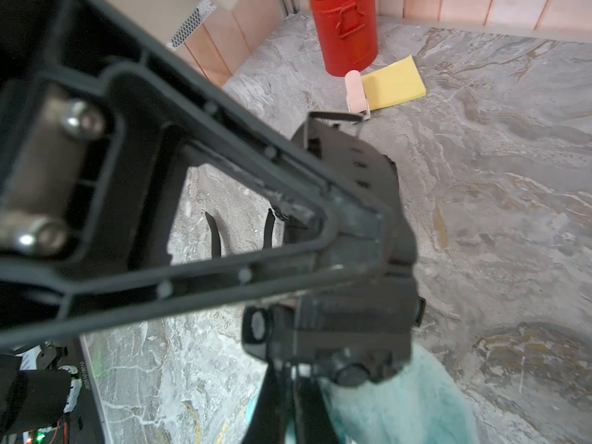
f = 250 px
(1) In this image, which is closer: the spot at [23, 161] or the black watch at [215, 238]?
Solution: the spot at [23, 161]
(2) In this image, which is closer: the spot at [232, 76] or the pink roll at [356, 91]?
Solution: the pink roll at [356, 91]
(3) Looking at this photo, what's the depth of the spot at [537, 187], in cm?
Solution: 25.4 cm
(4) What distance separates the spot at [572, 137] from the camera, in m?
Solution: 0.262 m
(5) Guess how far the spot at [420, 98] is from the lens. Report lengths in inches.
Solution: 13.8 in
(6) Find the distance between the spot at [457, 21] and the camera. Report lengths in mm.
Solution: 413 mm
